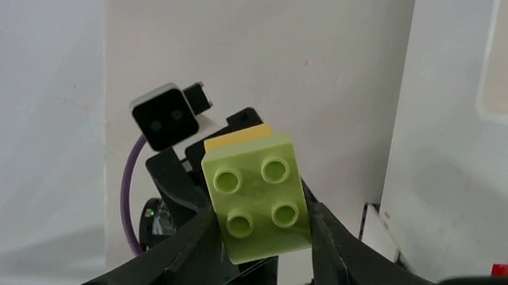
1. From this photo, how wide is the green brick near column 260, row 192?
3.2 cm
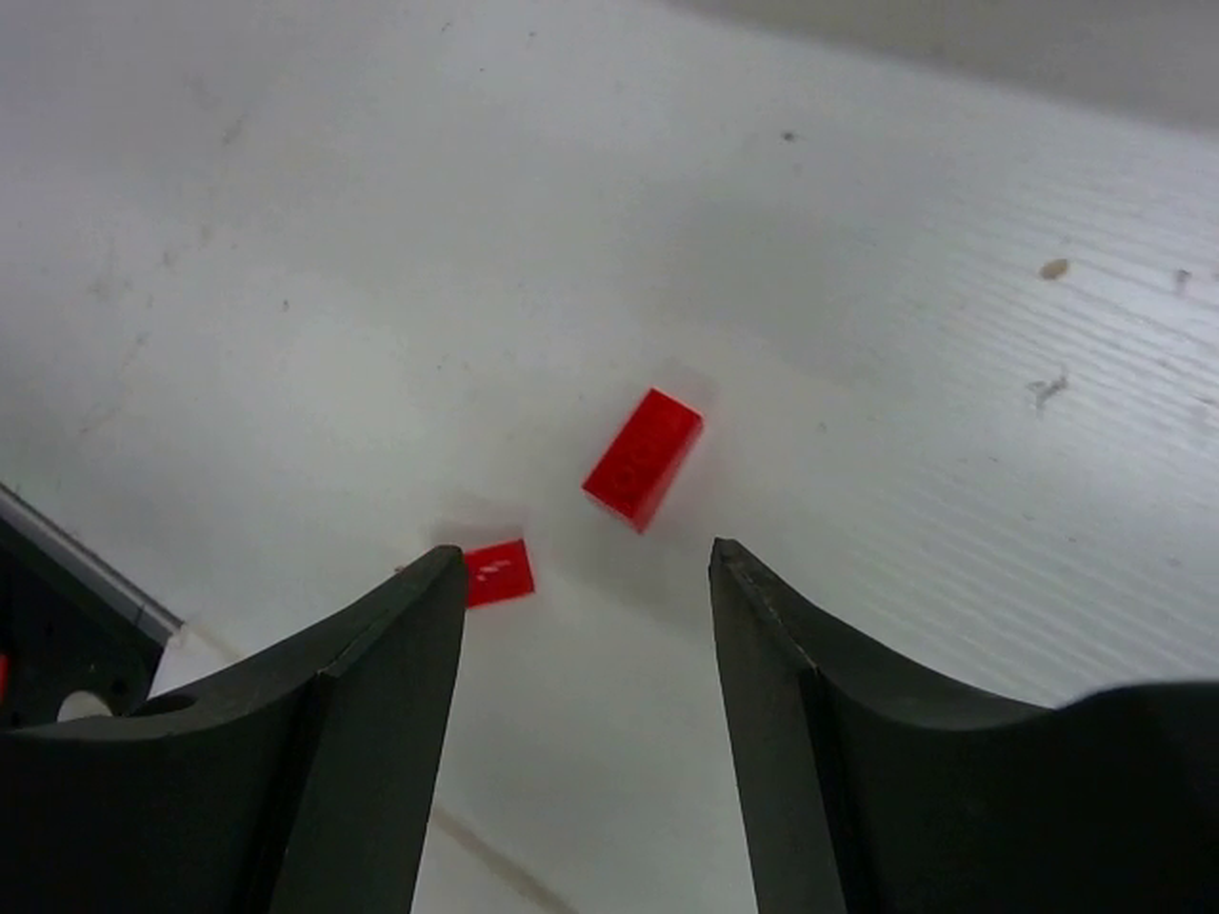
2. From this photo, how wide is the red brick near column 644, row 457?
1.8 cm
